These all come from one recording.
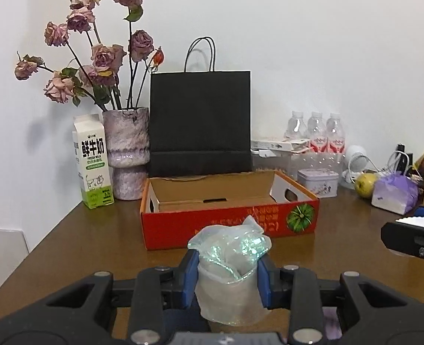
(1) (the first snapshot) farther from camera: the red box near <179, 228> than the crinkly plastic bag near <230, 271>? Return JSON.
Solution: {"estimate": true}
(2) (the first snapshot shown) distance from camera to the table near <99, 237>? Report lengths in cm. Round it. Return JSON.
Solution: {"estimate_cm": 51}
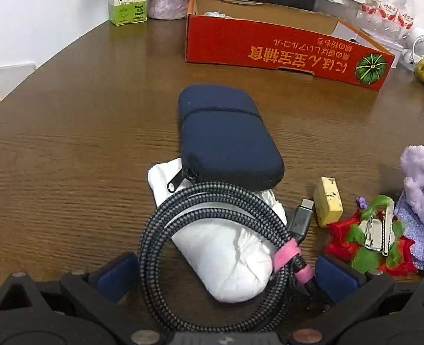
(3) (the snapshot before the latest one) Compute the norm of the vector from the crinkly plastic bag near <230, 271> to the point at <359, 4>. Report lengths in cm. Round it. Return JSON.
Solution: {"estimate_cm": 95}
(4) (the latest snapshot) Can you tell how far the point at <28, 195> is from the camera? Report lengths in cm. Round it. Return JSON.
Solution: {"estimate_cm": 19}
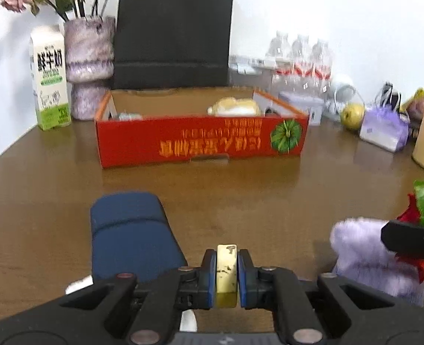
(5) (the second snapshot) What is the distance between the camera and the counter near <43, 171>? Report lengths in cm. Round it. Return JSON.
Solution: {"estimate_cm": 20}
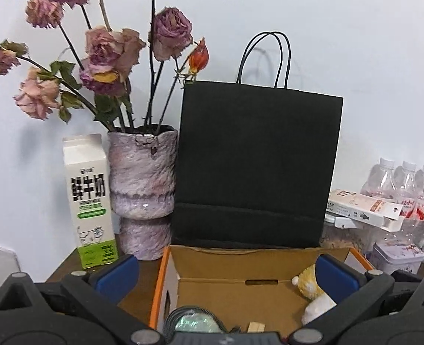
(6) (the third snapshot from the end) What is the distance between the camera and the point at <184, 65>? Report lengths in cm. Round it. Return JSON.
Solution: {"estimate_cm": 36}
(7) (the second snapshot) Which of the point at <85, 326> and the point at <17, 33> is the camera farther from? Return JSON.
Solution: {"estimate": "point at <17, 33>"}
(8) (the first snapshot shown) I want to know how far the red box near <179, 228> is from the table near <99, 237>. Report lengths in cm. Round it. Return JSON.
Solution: {"estimate_cm": 18}
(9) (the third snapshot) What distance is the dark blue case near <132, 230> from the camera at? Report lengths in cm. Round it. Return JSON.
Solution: {"estimate_cm": 22}
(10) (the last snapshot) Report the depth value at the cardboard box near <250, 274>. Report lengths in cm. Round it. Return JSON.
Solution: {"estimate_cm": 45}
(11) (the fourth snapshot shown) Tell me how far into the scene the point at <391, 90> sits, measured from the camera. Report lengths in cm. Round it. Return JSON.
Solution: {"estimate_cm": 47}
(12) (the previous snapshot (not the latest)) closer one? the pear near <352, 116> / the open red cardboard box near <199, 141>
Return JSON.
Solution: {"estimate": "open red cardboard box"}
